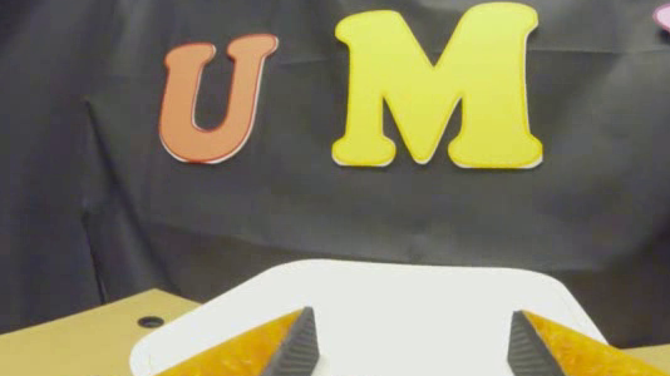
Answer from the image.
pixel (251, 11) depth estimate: 77.6 cm
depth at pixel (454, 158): 61.2 cm
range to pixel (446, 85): 60.4 cm
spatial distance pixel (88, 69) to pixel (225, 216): 64.2 cm
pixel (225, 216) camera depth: 80.6 cm
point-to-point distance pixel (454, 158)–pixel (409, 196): 10.3 cm
